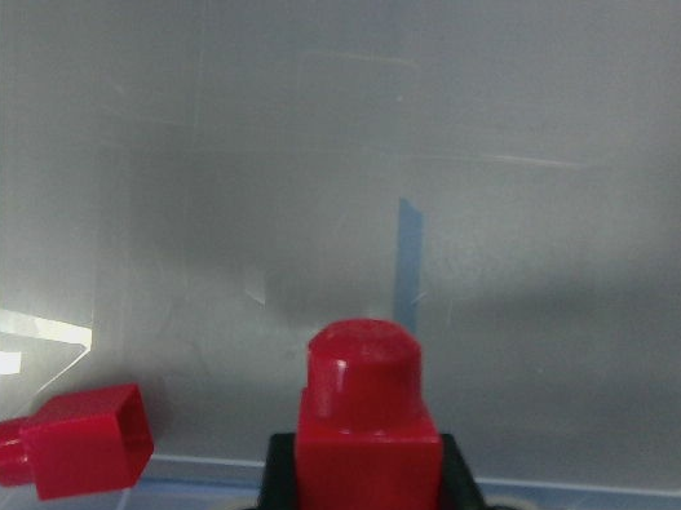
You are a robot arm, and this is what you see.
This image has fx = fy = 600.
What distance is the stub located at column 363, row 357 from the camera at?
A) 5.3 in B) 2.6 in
A
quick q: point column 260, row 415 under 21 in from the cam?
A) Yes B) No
A
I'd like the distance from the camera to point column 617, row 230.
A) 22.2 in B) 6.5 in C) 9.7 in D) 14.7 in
C
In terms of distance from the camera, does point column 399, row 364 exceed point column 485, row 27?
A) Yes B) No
B
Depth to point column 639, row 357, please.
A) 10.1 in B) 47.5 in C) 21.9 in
A
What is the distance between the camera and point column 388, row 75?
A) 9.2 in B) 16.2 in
A
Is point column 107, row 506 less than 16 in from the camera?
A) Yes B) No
A
